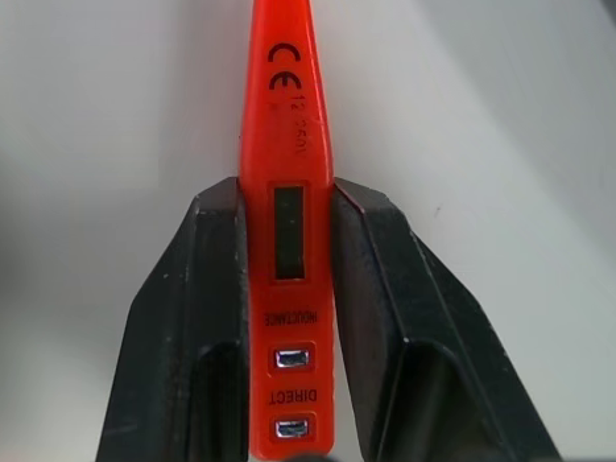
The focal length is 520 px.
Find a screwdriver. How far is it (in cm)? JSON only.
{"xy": [285, 141], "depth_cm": 8.9}
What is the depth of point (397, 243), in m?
0.072
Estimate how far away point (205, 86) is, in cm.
9.8
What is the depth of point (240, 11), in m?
0.097
